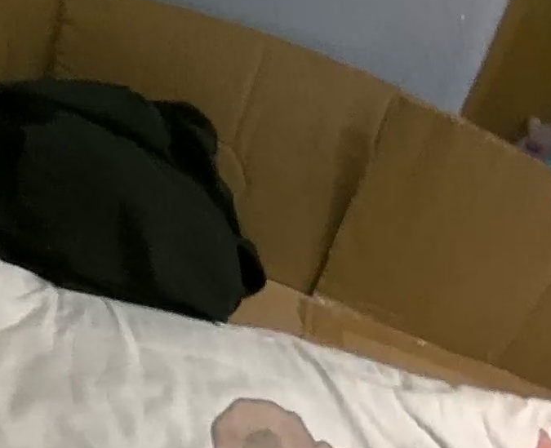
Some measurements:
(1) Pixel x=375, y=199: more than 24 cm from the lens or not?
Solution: Yep
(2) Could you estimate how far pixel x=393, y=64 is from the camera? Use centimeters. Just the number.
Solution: 54.5
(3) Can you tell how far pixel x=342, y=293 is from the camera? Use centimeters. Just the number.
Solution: 58.9
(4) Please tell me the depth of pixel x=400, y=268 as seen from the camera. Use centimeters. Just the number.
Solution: 57.4
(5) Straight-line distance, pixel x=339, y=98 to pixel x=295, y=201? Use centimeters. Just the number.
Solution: 10.6
